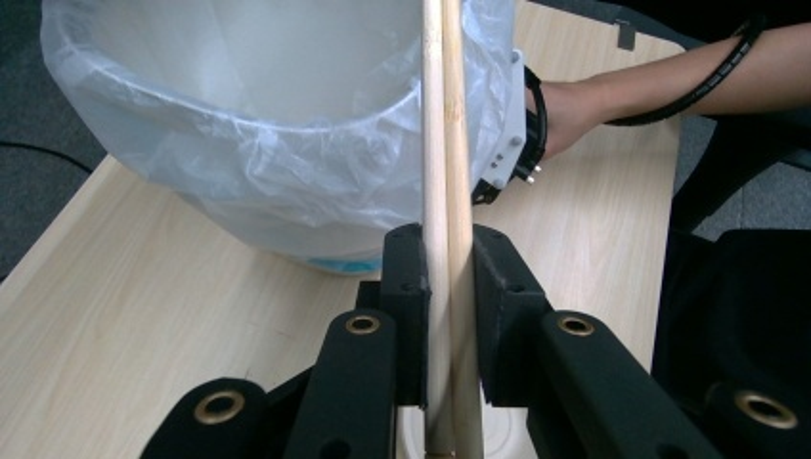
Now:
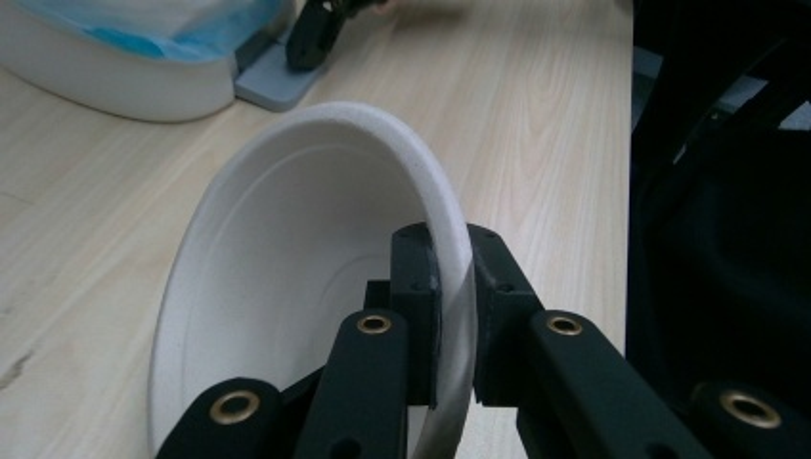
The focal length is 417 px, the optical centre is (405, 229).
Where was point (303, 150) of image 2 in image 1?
hidden
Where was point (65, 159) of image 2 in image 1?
[303, 306]
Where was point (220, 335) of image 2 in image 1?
[422, 434]
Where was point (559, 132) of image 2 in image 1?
[611, 262]
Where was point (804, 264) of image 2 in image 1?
[784, 363]
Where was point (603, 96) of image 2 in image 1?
[646, 224]
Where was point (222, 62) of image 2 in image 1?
hidden
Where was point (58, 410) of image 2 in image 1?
out of view
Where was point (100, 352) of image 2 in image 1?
hidden
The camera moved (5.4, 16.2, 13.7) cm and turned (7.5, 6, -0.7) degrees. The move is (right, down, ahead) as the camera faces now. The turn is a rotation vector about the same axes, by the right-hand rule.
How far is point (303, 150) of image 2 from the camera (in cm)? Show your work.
In image 1: hidden, so can't triangulate
Depth by eye ≈ 16.8 cm
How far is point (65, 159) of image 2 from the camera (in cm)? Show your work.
In image 1: (303, 306)
Lens distortion: small
Without the rotation = (303, 306) rotated by (-7.5, -6, 0.7) degrees = (249, 366)
Disparity in y = 366 - 159 = 207 px
Pixels from centre = 366 - 229 = 137 px
Depth = (focal length × move down - pixels from centre × move ahead) / disparity = (417 × 16.2 - 137 × 13.7) / 207 = (6755.4 - 1876.9) / 207 = 4878.5 / 207 = 23.6 cm
